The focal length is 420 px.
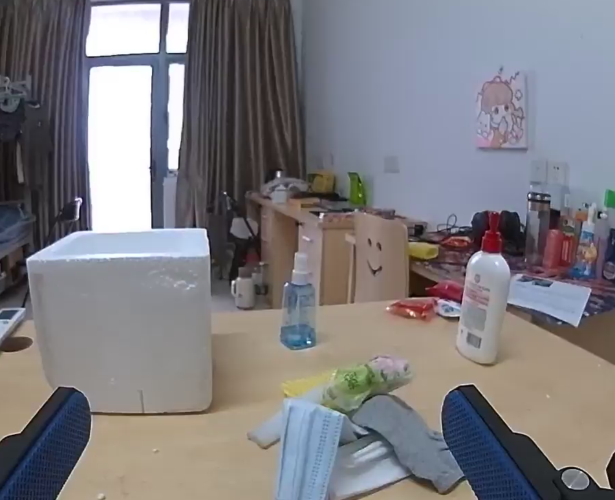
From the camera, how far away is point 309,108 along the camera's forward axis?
3692 millimetres

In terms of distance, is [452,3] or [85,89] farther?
[85,89]

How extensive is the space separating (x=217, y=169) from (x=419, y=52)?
2191 millimetres

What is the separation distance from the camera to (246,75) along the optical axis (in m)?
3.606

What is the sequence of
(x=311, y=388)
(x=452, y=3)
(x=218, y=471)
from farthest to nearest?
1. (x=452, y=3)
2. (x=311, y=388)
3. (x=218, y=471)

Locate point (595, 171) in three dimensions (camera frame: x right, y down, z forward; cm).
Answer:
(90.9, -25.0, 109.2)

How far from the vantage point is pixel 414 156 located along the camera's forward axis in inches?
83.86

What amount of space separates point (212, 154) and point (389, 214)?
2.013 m

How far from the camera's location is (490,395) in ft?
1.451

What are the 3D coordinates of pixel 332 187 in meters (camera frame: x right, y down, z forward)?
(0.191, -0.468, 3.164)

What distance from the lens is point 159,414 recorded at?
38.0 centimetres

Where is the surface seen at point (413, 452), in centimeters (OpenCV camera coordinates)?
(9.1, 16.7, 31.7)

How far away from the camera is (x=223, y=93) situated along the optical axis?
3562mm

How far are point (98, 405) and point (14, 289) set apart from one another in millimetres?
3228

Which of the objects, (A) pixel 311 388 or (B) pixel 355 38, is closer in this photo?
(A) pixel 311 388

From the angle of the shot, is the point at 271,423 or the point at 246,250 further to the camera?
the point at 246,250

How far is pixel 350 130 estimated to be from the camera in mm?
2892

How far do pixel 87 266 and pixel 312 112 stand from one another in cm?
351.1

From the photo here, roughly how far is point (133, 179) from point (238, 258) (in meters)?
1.321

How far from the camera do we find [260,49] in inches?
142.07

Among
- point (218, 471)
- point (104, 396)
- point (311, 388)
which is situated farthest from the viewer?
point (311, 388)

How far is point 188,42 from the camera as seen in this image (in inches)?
133.75

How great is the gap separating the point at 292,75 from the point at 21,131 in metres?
2.429
